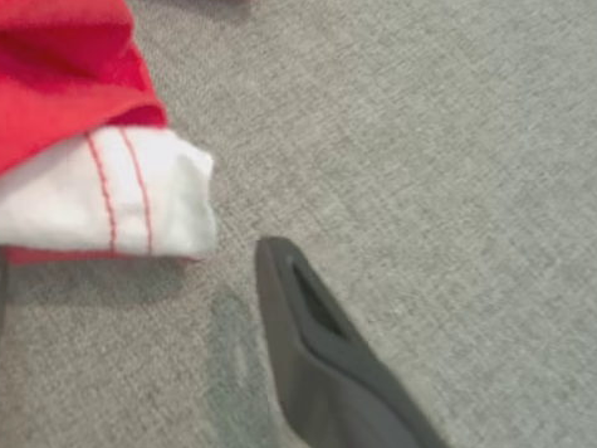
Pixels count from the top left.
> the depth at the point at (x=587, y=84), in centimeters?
19.8 cm, roughly.
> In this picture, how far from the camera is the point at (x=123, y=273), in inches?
4.5 in, roughly.
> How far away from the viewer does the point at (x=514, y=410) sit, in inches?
5.5 in or so.
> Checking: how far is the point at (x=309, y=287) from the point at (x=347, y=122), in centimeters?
Around 6.5 cm.
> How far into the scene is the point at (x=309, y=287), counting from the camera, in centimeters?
Close to 9.8 cm.
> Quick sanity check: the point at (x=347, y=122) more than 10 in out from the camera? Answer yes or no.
no
